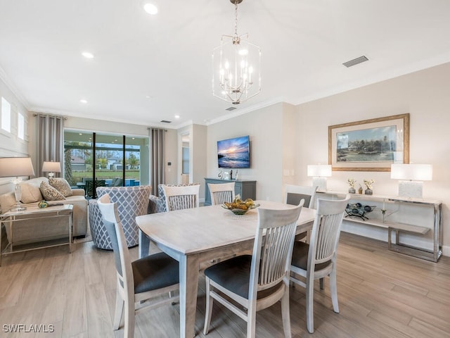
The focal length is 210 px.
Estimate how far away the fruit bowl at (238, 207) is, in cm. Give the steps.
Edges: (223, 203), (257, 207)
Actual size ≈ 34.2 cm
Size in pixels = sqrt((257 - 223)^2 + (207 - 203)^2) = 34 px
Distance from the camera = focal length * actual size / size in pixels = 210 * 34.2 / 34 = 211.2 cm
